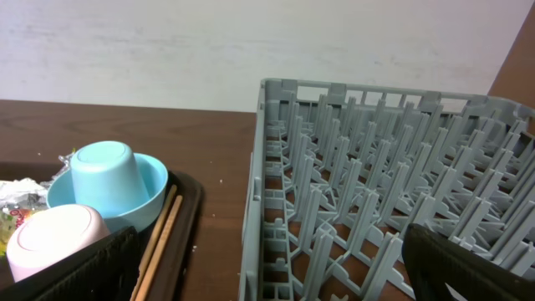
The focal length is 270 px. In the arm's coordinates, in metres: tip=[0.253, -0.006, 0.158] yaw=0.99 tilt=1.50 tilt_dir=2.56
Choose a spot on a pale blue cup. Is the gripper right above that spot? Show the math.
Pale blue cup: pixel (110, 191)
Going straight down, the gripper lands: below the picture
Error right in the picture: about -0.147 m
Error up in the picture: about 0.143 m
Picture right, in the arm's axes = (cos(yaw), sin(yaw)) = (cos(0.99), sin(0.99)) = (0.549, 0.836)
Picture up, in the arm's axes = (-sin(yaw), cos(yaw)) = (-0.836, 0.549)
Move = error right * picture right + error up * picture up = -0.147 * (0.549, 0.836) + 0.143 * (-0.836, 0.549) = (-0.200, -0.044) m
New position = tip + move = (0.253, -0.006) + (-0.200, -0.044) = (0.053, -0.050) m
Distance to move = sqrt((-0.200)^2 + (-0.044)^2) = 0.205 m
Lined up (within 0.02 m)? 0.205 >= 0.02, so no
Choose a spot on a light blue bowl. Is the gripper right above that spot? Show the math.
Light blue bowl: pixel (138, 217)
Going straight down, the gripper lands: below the picture
Error right in the picture: about -0.122 m
Error up in the picture: about 0.137 m
Picture right, in the arm's axes = (cos(yaw), sin(yaw)) = (cos(0.99), sin(0.99)) = (0.549, 0.836)
Picture up, in the arm's axes = (-sin(yaw), cos(yaw)) = (-0.836, 0.549)
Move = error right * picture right + error up * picture up = -0.122 * (0.549, 0.836) + 0.137 * (-0.836, 0.549) = (-0.182, -0.027) m
New position = tip + move = (0.253, -0.006) + (-0.182, -0.027) = (0.071, -0.033) m
Distance to move = sqrt((-0.182)^2 + (-0.027)^2) = 0.184 m
Lined up (within 0.02 m)? 0.184 >= 0.02, so no
